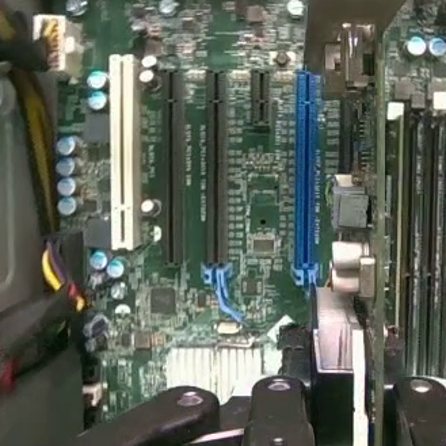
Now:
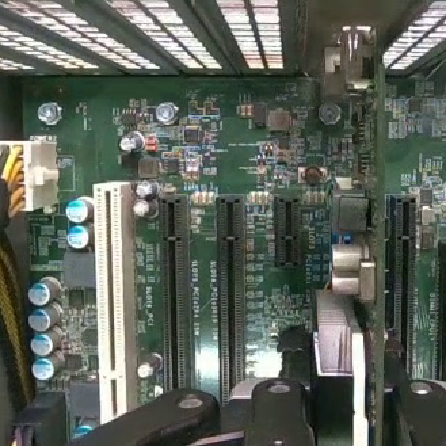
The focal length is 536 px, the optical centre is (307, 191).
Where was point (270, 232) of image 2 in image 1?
[247, 102]
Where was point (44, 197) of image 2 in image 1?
[73, 63]
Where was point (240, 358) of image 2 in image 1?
[223, 204]
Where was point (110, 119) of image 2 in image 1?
[123, 12]
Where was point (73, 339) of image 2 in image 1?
[91, 186]
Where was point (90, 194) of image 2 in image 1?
[106, 69]
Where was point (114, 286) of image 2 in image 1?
[125, 138]
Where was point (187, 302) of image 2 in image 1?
[181, 157]
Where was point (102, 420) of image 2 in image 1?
[113, 244]
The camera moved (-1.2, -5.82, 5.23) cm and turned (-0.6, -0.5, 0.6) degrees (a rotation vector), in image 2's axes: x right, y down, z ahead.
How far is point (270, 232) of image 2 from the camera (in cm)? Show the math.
In image 1: (247, 102)
Lens distortion: small
Without the rotation = (247, 102) rotated by (0.6, 0.5, -0.6) degrees = (251, 97)
Parallax in y = 97 − 232 = -135 px
Pixels from centre = 97 − 191 = -94 px
Depth = (focal length × move down − pixels from centre × move ahead) ÷ parallax = (536 × (-5.82) − (-94) × 5.23) ÷ (-135) = (-3119.52 − (-491.62)) ÷ (-135) = -2627.9 ÷ (-135) = 19.5 cm
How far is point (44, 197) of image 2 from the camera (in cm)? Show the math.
In image 1: (73, 63)
Lens distortion: small
Without the rotation = (73, 63) rotated by (0.6, 0.5, -0.6) degrees = (77, 60)
Parallax in y = 60 − 197 = -137 px
Pixels from centre = 60 − 191 = -131 px
Depth = (focal length × move down − pixels from centre × move ahead) ÷ parallax = (536 × (-5.82) − (-131) × 5.23) ÷ (-137) = (-3119.52 − (-685.13)) ÷ (-137) = -2434.39 ÷ (-137) = 17.8 cm
